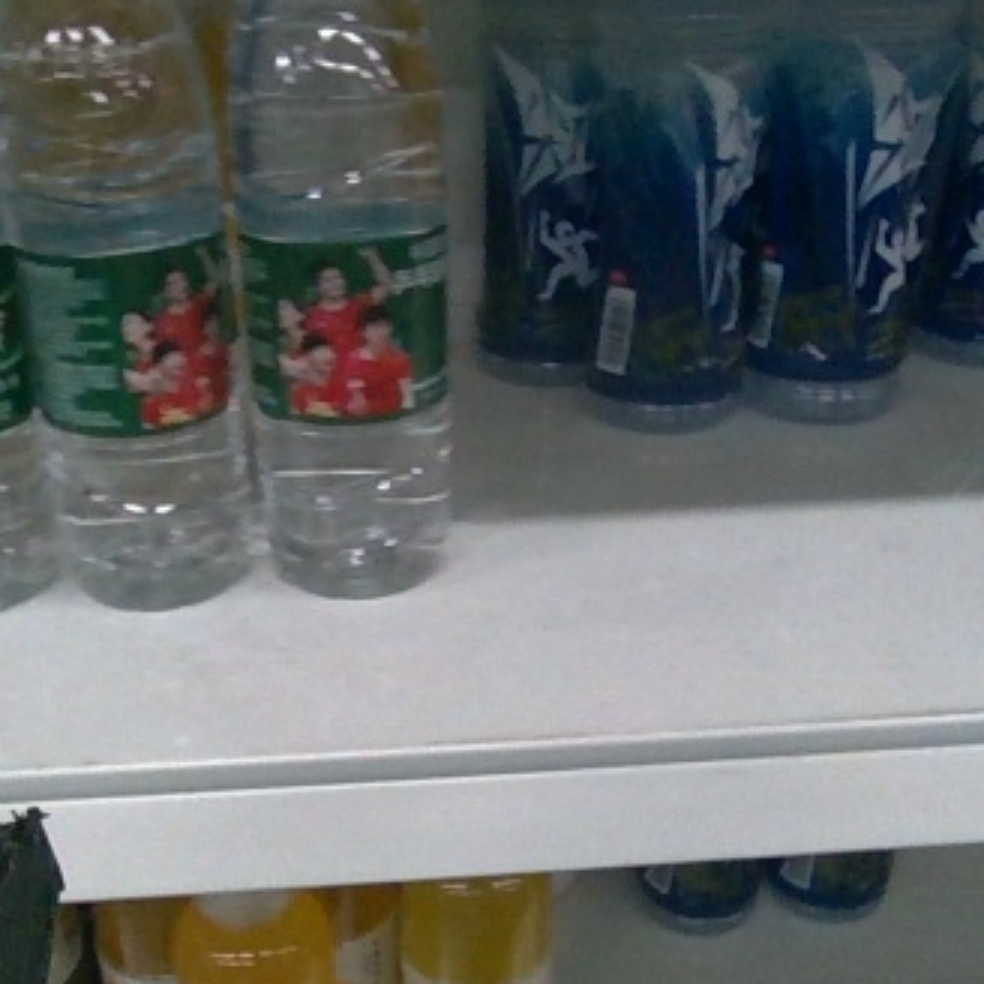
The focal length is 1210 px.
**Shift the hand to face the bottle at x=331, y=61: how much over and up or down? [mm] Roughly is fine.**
Needs 35mm to the left and 34mm up to point at the bottle at x=331, y=61.

